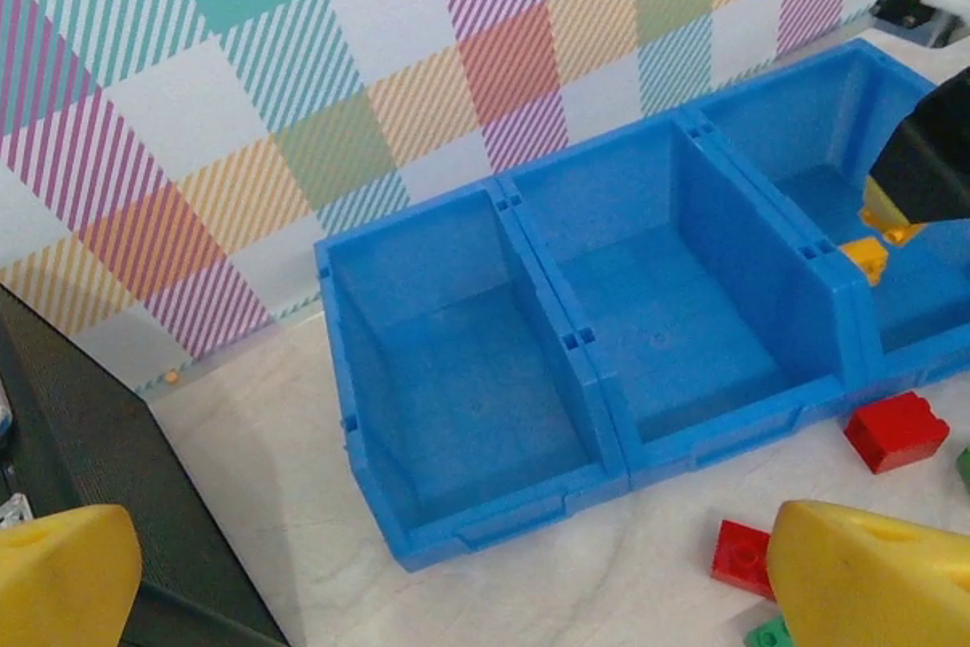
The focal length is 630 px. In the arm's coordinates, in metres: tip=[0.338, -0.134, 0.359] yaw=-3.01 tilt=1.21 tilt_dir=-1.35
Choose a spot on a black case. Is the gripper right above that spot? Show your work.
Black case: pixel (86, 443)
Going straight down, the gripper lands: below the image
Gap right in the image ~ -0.248 m
Gap up in the image ~ 0.141 m
Image right, in the arm's axes = (cos(yaw), sin(yaw)) = (cos(-3.01), sin(-3.01)) = (-0.991, -0.131)
Image up, in the arm's axes = (-sin(yaw), cos(yaw)) = (0.131, -0.991)
Move = gap right * image right + gap up * image up = -0.248 * (-0.991, -0.131) + 0.141 * (0.131, -0.991) = (0.264, -0.107) m
Target = tip + move = (0.338, -0.134) + (0.264, -0.107) = (0.602, -0.241) m
Length of the move = sqrt(0.264**2 + (-0.107)**2) = 0.285 m
Lined up (within 0.02 m)? 0.285 >= 0.02, so no
